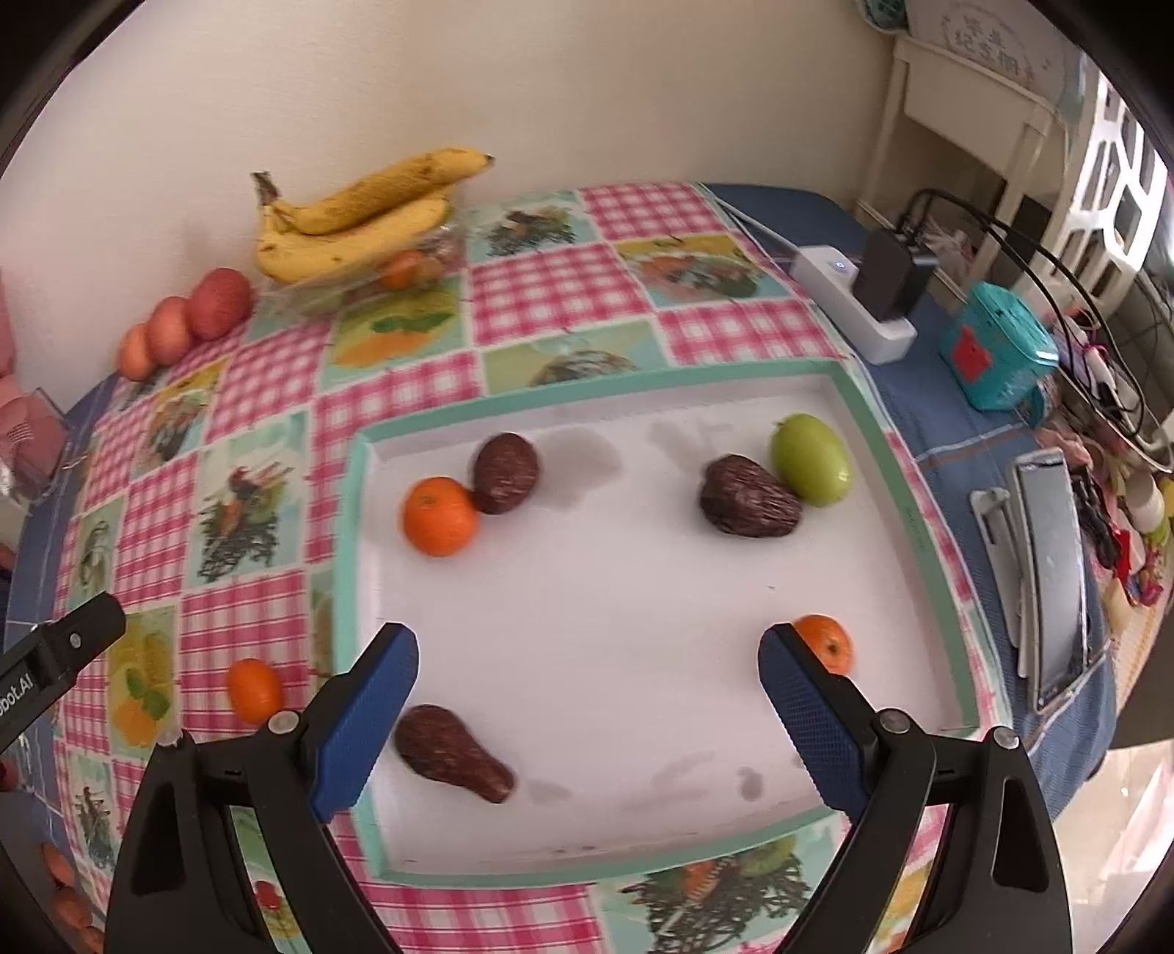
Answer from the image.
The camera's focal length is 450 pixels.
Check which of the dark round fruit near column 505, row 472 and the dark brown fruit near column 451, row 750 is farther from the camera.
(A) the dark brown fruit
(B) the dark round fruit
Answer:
B
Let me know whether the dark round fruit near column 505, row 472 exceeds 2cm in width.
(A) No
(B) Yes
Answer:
B
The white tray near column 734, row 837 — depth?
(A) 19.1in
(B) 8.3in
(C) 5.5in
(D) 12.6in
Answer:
C
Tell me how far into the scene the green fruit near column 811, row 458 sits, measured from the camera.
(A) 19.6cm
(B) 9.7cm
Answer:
A
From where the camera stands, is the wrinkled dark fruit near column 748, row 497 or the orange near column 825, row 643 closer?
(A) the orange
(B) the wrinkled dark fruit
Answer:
A
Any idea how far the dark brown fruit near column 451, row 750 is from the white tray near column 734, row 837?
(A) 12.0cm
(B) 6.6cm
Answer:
A
